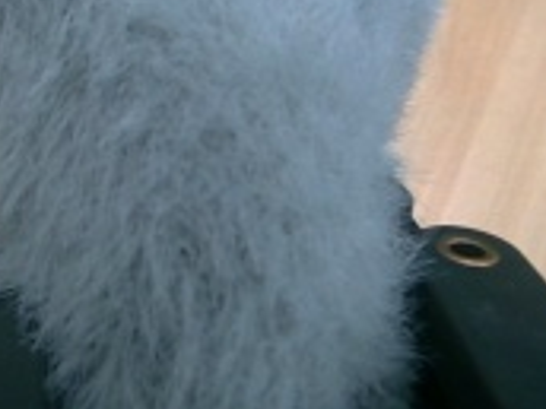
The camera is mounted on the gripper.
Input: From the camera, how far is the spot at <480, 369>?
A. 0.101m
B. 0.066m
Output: B
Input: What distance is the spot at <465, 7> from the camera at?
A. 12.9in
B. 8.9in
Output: A
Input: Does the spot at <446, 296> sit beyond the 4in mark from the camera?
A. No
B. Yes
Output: A
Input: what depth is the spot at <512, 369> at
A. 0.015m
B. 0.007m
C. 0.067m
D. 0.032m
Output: C
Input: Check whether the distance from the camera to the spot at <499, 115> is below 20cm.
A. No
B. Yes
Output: A
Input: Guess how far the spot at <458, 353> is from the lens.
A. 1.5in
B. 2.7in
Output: B
